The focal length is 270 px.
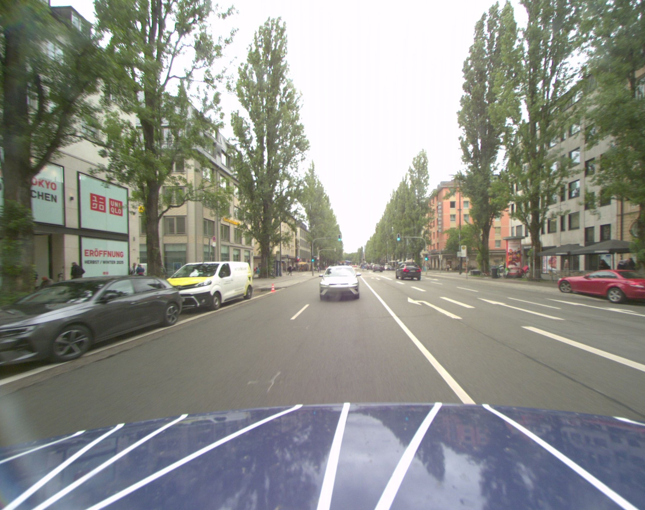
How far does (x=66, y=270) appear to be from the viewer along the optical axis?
59.4ft

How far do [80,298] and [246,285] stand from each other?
22.3ft

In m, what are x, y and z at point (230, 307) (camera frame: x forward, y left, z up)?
(11.98, 3.89, -2.28)

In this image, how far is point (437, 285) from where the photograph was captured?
19.0m

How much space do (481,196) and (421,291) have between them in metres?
22.0

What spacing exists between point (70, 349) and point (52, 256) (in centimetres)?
1763

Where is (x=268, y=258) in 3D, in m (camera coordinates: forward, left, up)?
(33.28, 6.28, -0.55)

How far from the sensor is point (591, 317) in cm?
744

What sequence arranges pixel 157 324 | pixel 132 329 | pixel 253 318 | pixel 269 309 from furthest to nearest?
pixel 269 309 → pixel 253 318 → pixel 157 324 → pixel 132 329

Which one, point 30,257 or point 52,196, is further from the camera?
point 52,196

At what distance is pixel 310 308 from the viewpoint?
34.7 feet

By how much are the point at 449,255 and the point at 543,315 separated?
5406 centimetres

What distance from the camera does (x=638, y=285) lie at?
894 centimetres

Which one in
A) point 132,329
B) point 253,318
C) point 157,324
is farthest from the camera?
point 253,318

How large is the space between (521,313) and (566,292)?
6.54m

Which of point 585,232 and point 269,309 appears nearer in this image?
point 269,309

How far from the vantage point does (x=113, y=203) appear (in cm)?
2156

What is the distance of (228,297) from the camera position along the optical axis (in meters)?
11.2

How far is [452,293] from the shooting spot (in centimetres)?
1379

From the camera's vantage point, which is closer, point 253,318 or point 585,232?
point 253,318

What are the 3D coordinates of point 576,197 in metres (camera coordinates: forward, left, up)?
(26.12, -26.55, 5.99)

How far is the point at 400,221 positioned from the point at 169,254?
59.8 metres

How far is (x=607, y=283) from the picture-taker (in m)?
10.0
